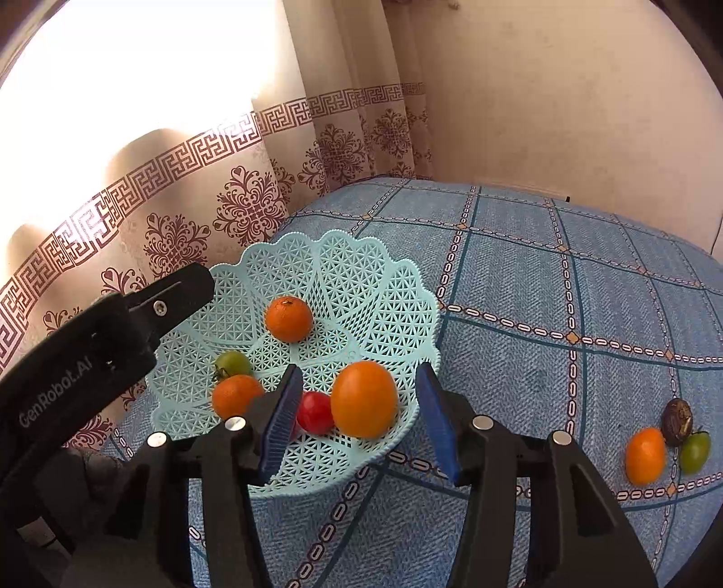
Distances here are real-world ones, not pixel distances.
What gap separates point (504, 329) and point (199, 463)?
22.2 centimetres

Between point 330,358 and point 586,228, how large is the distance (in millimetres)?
379

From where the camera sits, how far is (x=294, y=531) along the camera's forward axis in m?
0.12

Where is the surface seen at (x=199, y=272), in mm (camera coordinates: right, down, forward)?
(-70, -11, 106)

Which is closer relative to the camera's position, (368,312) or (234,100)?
(368,312)

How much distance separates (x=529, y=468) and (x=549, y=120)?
112.0 cm

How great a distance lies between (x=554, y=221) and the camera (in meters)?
0.30

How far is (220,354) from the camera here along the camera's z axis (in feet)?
0.73

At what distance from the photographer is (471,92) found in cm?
75.4

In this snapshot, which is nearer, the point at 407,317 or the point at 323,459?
the point at 323,459

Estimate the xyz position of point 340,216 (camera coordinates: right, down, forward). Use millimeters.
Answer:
(-27, -115, 380)

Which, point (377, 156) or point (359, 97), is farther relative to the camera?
point (377, 156)

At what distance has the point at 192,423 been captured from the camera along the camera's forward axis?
159 mm

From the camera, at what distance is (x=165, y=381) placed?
0.556 feet

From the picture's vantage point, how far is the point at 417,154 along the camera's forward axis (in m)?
0.98

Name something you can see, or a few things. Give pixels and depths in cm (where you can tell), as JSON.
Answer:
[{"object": "blue checked cloth", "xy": [565, 317], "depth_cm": 20.0}, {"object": "pale blue lattice basket", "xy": [398, 290], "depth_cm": 20.9}, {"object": "dark brown round fruit", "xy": [677, 421]}, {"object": "patterned curtain", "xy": [253, 199], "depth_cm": 37.2}, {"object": "green tomato", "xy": [233, 363], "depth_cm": 19.7}, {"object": "red tomato", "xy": [315, 412], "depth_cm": 16.3}]

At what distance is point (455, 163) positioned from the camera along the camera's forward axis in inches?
39.12

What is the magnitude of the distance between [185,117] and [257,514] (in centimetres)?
45.2
